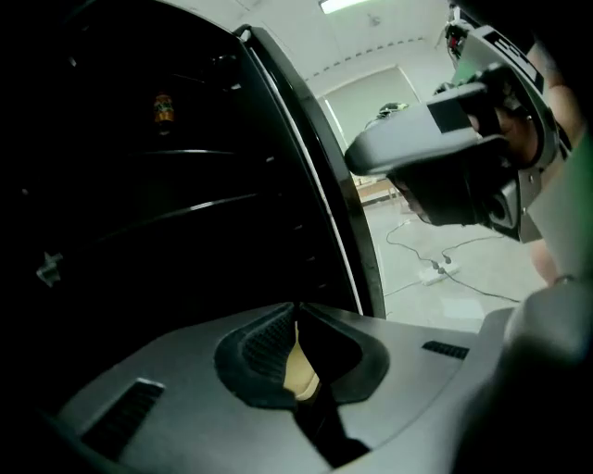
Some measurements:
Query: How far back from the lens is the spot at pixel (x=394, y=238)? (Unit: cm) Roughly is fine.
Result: The spot at pixel (x=394, y=238) is at a depth of 103 cm.
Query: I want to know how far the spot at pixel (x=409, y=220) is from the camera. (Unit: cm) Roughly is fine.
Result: The spot at pixel (x=409, y=220) sits 119 cm from the camera.
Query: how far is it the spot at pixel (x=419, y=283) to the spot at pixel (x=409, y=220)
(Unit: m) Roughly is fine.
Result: The distance separating the spot at pixel (x=419, y=283) and the spot at pixel (x=409, y=220) is roughly 0.93 m.
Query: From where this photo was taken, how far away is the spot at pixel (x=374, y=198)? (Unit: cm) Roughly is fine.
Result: The range from the camera to the spot at pixel (x=374, y=198) is 236 cm.
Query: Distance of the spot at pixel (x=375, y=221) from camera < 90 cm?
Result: no
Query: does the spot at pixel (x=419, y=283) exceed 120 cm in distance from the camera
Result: no
